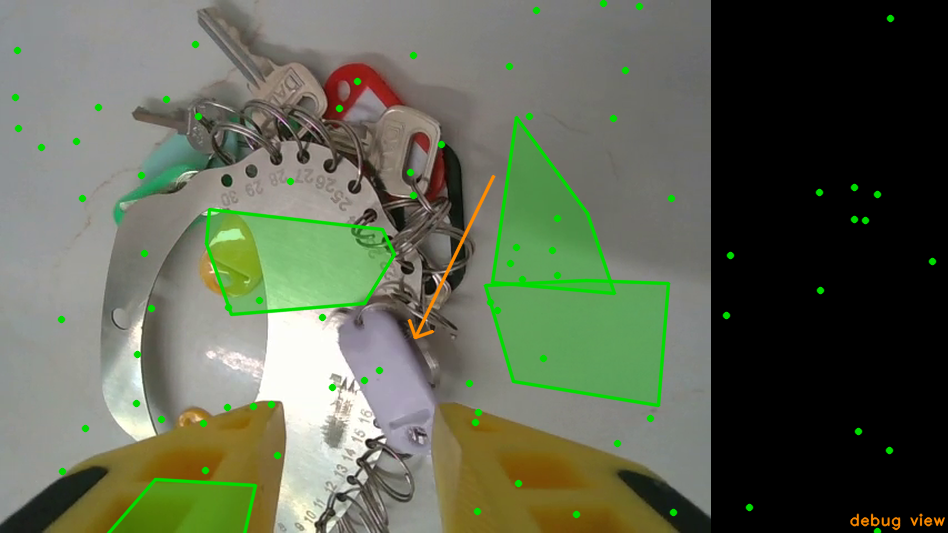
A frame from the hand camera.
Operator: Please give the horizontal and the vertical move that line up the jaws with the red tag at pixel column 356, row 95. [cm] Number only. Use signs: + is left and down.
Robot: (0.1, -6.0)
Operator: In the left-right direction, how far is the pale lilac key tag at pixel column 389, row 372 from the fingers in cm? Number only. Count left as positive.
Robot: -0.9
